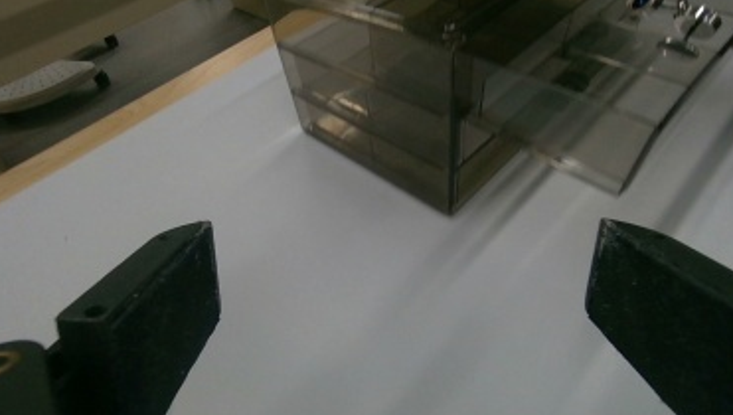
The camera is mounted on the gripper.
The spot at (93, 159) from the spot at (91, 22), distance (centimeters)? 108.6
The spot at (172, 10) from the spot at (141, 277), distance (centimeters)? 233.6
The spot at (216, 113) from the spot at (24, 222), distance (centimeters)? 15.5
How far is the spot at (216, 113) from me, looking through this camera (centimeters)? 34.4
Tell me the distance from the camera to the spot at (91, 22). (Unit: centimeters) 114.8
